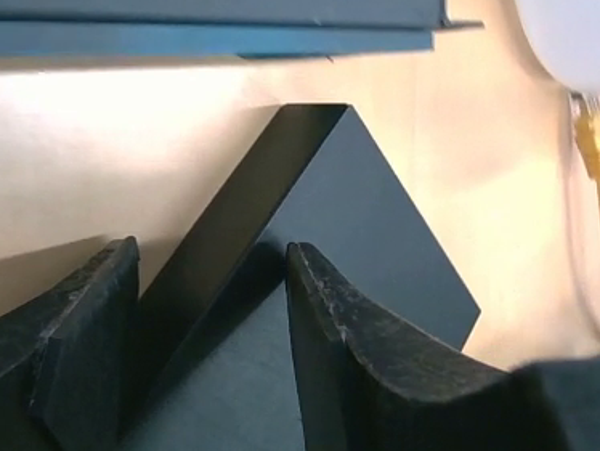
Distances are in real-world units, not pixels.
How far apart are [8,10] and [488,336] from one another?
243mm

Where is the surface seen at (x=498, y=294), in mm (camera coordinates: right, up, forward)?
(84, -29, 280)

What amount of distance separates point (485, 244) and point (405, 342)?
19.0cm

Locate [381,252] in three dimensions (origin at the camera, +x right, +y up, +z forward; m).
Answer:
(0.023, -0.008, 0.184)

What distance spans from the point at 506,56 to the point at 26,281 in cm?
20.6

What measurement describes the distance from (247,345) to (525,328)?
0.621 feet

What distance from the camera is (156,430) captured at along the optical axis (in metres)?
0.138

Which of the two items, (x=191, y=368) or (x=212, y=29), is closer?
(x=212, y=29)

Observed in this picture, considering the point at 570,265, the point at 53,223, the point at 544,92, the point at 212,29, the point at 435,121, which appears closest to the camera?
the point at 212,29

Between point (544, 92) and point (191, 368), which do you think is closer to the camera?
point (191, 368)

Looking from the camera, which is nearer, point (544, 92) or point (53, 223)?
point (53, 223)

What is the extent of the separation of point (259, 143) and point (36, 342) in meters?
0.098

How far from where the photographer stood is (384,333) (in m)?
0.091

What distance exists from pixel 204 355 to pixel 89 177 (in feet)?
0.159

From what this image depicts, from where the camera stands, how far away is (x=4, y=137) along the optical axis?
0.406 ft

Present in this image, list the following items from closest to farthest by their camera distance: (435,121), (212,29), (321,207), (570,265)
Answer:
(212,29) → (321,207) → (435,121) → (570,265)

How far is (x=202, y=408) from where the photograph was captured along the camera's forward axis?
5.75 inches

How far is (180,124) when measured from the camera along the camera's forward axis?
154 mm

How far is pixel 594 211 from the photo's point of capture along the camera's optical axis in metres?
0.338

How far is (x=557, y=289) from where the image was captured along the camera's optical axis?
12.59 inches

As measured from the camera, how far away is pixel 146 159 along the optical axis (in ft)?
0.488

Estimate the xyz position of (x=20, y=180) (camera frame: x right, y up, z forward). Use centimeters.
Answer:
(-6.0, 0.9, 12.8)

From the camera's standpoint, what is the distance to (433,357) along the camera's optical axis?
0.269ft
